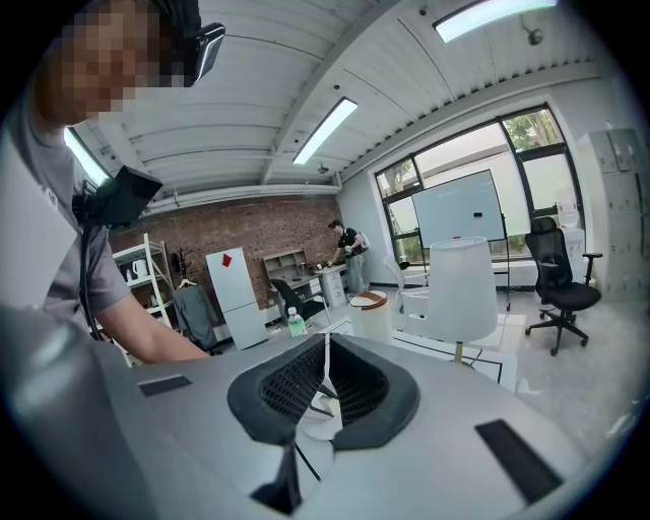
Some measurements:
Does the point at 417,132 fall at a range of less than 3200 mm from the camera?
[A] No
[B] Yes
[B] Yes
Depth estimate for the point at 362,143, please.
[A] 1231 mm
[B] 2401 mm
[B] 2401 mm
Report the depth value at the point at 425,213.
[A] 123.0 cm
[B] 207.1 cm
[B] 207.1 cm
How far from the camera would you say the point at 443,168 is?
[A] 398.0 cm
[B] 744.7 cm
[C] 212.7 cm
[C] 212.7 cm
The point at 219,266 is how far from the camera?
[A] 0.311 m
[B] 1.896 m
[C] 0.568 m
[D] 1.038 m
[B] 1.896 m
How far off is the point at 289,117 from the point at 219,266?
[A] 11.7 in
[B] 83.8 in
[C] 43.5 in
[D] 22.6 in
[B] 83.8 in
